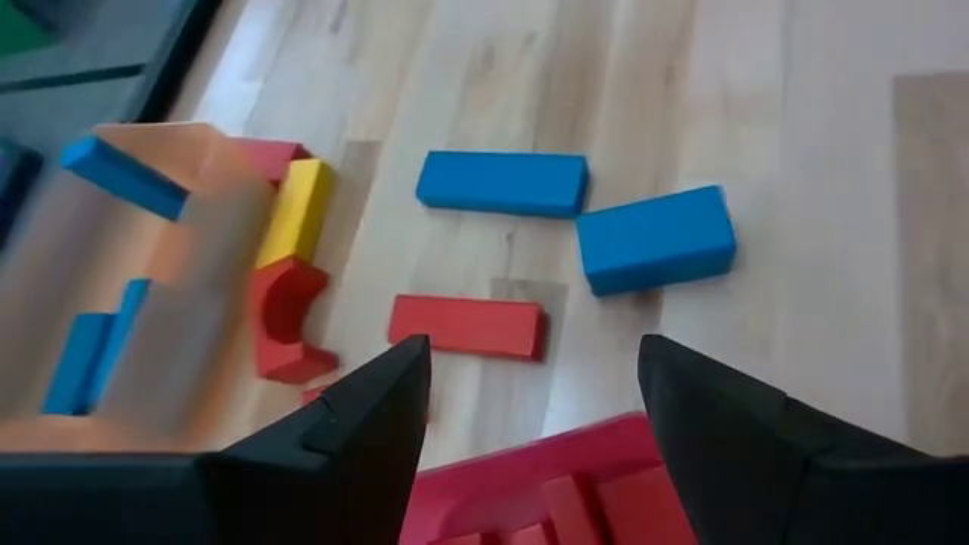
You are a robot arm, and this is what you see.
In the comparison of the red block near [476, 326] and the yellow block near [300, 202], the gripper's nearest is the red block.
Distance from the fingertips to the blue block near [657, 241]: 112 mm.
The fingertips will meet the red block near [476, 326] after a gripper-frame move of 17 mm to the left, 44 mm down and 110 mm forward.
